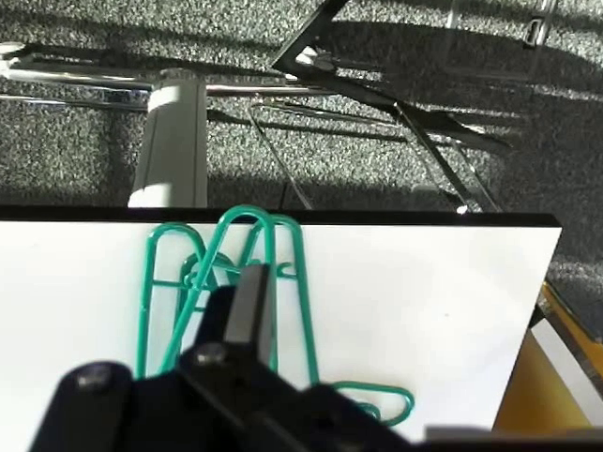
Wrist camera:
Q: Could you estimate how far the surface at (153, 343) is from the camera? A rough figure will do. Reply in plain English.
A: Around 0.6 m.
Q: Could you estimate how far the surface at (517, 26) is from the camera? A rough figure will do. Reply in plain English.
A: Around 1.3 m.
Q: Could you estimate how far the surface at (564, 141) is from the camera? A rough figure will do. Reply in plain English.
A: Around 1.4 m.
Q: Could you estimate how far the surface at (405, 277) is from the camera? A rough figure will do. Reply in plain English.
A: Around 0.6 m.
